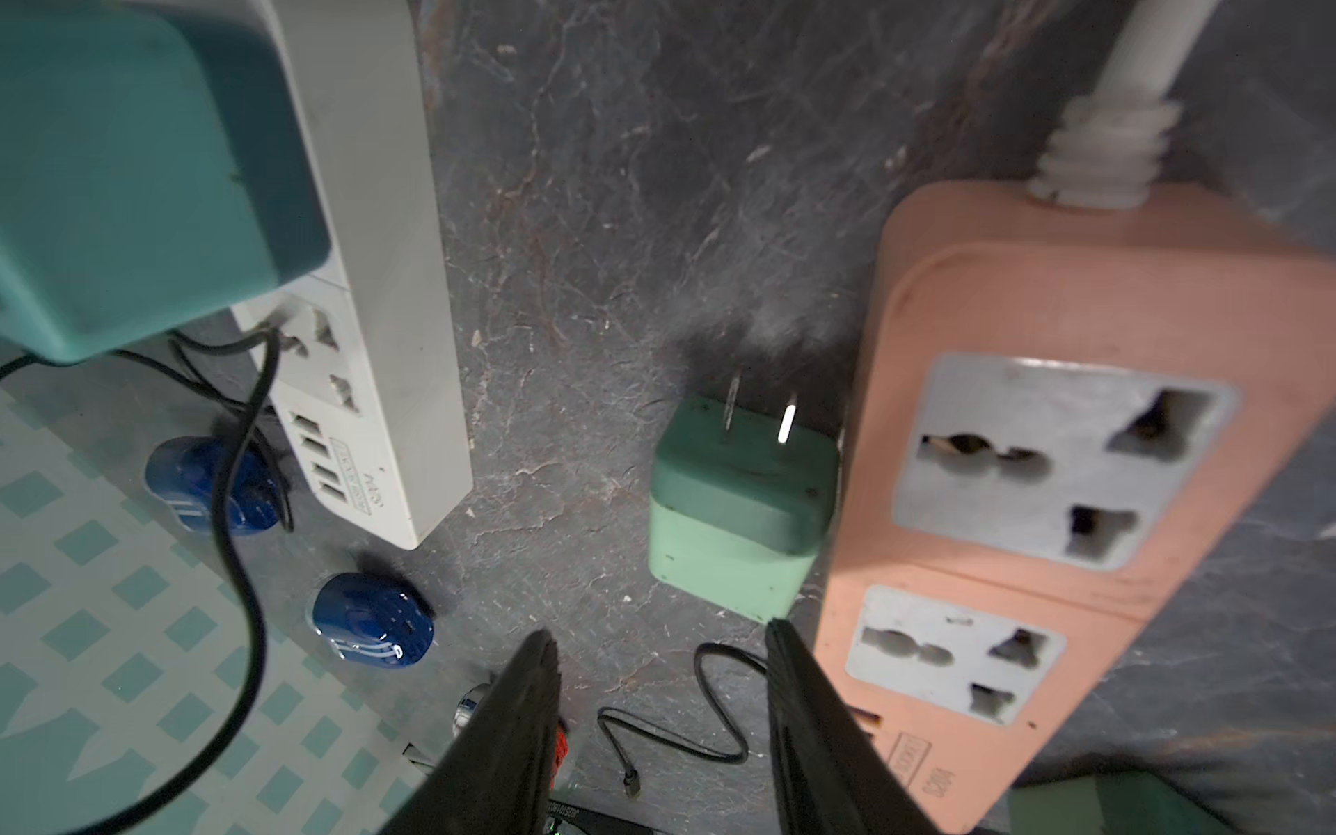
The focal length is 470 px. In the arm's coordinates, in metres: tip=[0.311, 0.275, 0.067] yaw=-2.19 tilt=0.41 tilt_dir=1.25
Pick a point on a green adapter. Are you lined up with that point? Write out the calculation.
Green adapter: at (740, 491)
Spot straight below the gripper: (704, 559)
Gap right in the picture ~ 0.008 m
Gap up in the picture ~ 0.024 m
Picture right, in the arm's axes = (cos(yaw), sin(yaw)) = (cos(-2.19), sin(-2.19)) = (-0.580, -0.814)
Picture up, in the arm's axes = (-sin(yaw), cos(yaw)) = (0.814, -0.580)
Move = gap right * picture right + gap up * picture up = 0.008 * (-0.580, -0.814) + 0.024 * (0.814, -0.580) = (0.015, -0.020) m
New position = tip + move = (0.311, 0.275) + (0.015, -0.020) = (0.326, 0.255) m
Length of the move = sqrt(0.015**2 + (-0.020)**2) = 0.025 m
Lined up (within 0.02 m)? 0.025 >= 0.02, so no
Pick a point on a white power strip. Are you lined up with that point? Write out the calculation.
White power strip: at (369, 404)
Spot straight below the gripper: (704, 559)
Gap right in the picture ~ -0.096 m
Gap up in the picture ~ 0.023 m
Picture right, in the arm's axes = (cos(yaw), sin(yaw)) = (cos(-2.19), sin(-2.19)) = (-0.580, -0.814)
Picture up, in the arm's axes = (-sin(yaw), cos(yaw)) = (0.814, -0.580)
Move = gap right * picture right + gap up * picture up = -0.096 * (-0.580, -0.814) + 0.023 * (0.814, -0.580) = (0.074, 0.065) m
New position = tip + move = (0.311, 0.275) + (0.074, 0.065) = (0.385, 0.340) m
Length of the move = sqrt(0.074**2 + 0.065**2) = 0.098 m
Lined up (within 0.02 m)? 0.098 >= 0.02, so no
